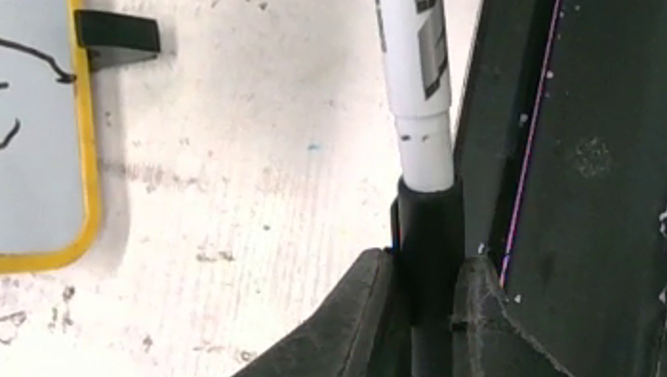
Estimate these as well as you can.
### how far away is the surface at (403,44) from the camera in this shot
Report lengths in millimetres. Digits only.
121

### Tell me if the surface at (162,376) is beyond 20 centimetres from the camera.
Yes.

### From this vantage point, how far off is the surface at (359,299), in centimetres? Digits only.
11.6

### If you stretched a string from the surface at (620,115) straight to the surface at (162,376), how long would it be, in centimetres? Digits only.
19.5

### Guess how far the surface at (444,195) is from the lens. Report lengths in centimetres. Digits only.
13.2

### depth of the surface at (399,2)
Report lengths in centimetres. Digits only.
11.8

